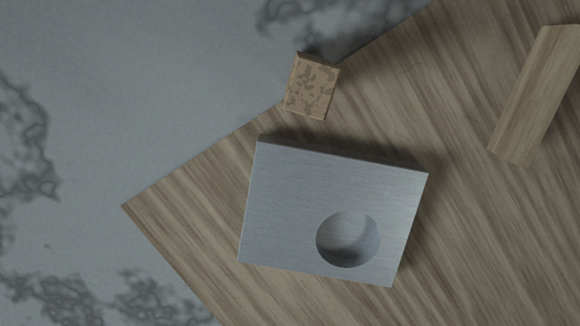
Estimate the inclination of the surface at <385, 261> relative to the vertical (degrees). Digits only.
90
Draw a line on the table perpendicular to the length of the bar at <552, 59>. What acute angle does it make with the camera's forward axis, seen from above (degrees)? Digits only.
75
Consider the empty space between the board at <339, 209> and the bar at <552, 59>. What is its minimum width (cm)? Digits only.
3.7
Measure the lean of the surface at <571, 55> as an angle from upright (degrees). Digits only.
90
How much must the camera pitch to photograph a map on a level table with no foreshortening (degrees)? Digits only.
18
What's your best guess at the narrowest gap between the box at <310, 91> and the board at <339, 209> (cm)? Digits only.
2.6
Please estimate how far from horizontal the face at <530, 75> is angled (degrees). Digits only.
90
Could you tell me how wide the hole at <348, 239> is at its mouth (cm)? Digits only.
3.7
